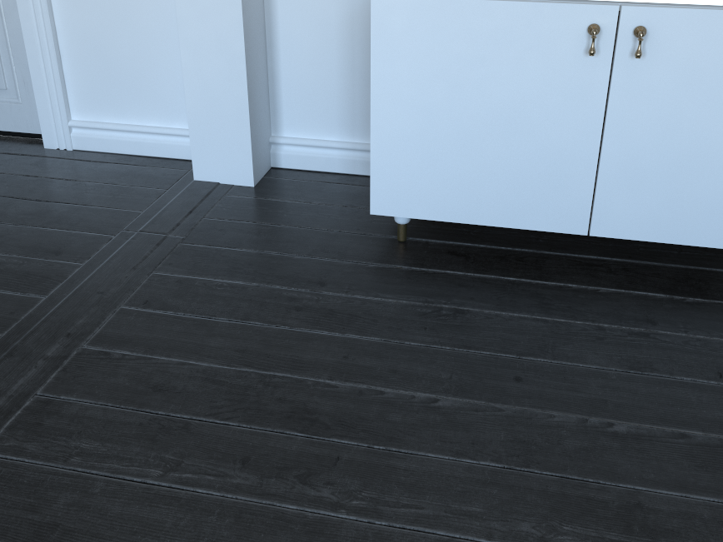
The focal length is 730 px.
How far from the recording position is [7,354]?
1.72 meters

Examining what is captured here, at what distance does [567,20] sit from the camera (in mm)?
1692

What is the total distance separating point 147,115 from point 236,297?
1124 mm

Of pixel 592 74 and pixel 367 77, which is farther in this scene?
pixel 367 77

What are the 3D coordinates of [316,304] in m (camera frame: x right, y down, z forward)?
(-0.11, 0.08, 1.90)

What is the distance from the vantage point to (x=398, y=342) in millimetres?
1765

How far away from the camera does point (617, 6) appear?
1651mm

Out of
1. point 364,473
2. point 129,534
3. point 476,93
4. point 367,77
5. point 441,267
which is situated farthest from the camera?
point 367,77

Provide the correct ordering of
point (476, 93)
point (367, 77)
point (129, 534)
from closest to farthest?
point (129, 534), point (476, 93), point (367, 77)

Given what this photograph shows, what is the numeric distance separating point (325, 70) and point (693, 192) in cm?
126

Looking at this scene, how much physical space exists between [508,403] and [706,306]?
67 cm

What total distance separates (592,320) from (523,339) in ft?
0.67

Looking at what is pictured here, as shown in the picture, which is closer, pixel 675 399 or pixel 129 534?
pixel 129 534

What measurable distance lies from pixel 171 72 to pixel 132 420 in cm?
149

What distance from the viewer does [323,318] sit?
6.06 ft

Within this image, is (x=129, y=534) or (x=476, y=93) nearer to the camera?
(x=129, y=534)

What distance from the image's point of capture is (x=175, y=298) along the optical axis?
1.93m

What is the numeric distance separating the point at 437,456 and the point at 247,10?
1.52m

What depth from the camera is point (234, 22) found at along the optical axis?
225 centimetres

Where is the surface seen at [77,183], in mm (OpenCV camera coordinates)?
(-990, -306, 2562)

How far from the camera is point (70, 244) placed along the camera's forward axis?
7.16ft

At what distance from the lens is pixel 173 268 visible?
2.06 meters

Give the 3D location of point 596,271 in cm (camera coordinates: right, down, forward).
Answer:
(65, 0, 203)
